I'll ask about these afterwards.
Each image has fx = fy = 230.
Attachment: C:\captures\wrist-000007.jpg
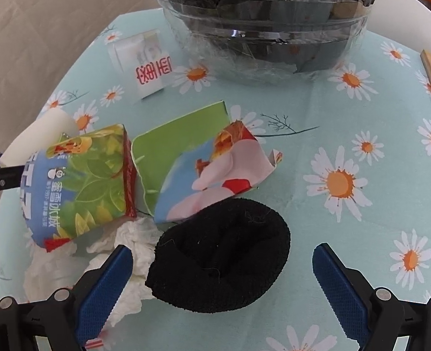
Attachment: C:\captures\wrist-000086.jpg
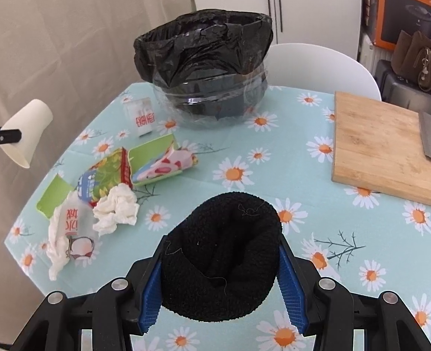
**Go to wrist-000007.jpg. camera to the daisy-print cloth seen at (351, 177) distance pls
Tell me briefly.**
Maybe 18 cm.

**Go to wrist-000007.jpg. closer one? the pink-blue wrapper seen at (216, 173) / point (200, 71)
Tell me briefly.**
Going with the pink-blue wrapper seen at (216, 173).

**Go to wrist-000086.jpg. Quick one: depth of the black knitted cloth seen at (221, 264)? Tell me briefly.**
It's 10 cm away.

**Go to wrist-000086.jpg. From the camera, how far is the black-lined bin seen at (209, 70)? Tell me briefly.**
It's about 31 cm away.

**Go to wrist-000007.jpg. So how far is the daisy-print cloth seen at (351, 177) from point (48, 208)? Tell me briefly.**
Looks like 24 cm.

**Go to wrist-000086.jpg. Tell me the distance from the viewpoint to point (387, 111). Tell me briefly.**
36 cm from the camera.

